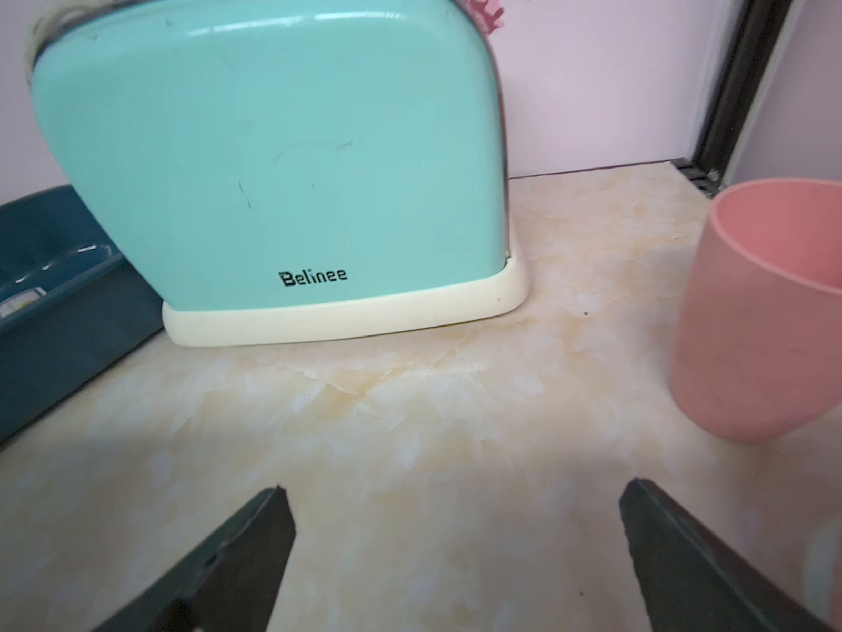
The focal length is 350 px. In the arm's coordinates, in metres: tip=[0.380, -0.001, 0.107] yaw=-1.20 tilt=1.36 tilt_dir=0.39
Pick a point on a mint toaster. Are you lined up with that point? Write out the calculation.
Mint toaster: pixel (271, 164)
Where the gripper would land if lowered straight down: (483, 611)
Gap right in the picture ≈ -0.100 m
Gap up in the picture ≈ 0.156 m
Picture right, in the arm's axes = (cos(yaw), sin(yaw)) = (cos(-1.20), sin(-1.20)) = (0.362, -0.932)
Picture up, in the arm's axes = (-sin(yaw), cos(yaw)) = (0.932, 0.362)
Move = gap right * picture right + gap up * picture up = -0.100 * (0.362, -0.932) + 0.156 * (0.932, 0.362) = (0.109, 0.150) m
Target = tip + move = (0.380, -0.001) + (0.109, 0.150) = (0.489, 0.149) m
Distance to move = sqrt(0.109^2 + 0.150^2) = 0.185 m
Lined up (within 0.02 m)? 0.185 >= 0.02, so no
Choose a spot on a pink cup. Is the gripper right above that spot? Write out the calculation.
Pink cup: pixel (808, 306)
Where the gripper would land if lowered straight down: (483, 611)
Gap right in the picture ≈ 0.126 m
Gap up in the picture ≈ 0.055 m
Picture right, in the arm's axes = (cos(yaw), sin(yaw)) = (cos(-1.20), sin(-1.20)) = (0.362, -0.932)
Picture up, in the arm's axes = (-sin(yaw), cos(yaw)) = (0.932, 0.362)
Move = gap right * picture right + gap up * picture up = 0.126 * (0.362, -0.932) + 0.055 * (0.932, 0.362) = (0.097, -0.098) m
Target = tip + move = (0.380, -0.001) + (0.097, -0.098) = (0.477, -0.099) m
Distance to move = sqrt(0.097^2 + (-0.098)^2) = 0.138 m
Lined up (within 0.02 m)? 0.138 >= 0.02, so no
